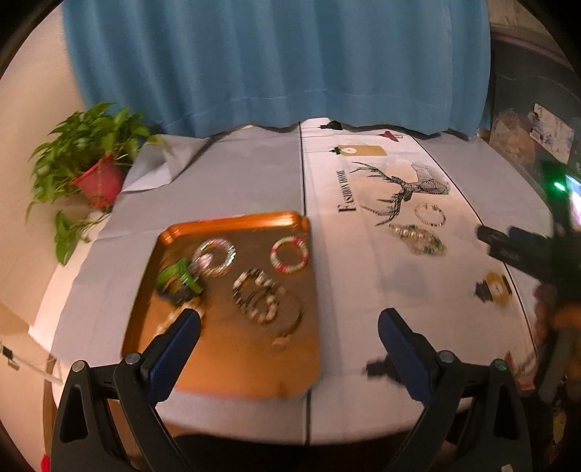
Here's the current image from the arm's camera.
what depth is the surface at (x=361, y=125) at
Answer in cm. Roughly 51.1 cm
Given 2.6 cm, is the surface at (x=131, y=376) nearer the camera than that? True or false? False
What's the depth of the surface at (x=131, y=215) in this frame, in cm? Roughly 43.0 cm
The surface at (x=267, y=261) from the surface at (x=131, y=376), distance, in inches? Roughly 9.7 in
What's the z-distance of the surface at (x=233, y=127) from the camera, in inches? Roughly 23.5 in
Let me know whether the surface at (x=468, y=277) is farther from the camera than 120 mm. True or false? True
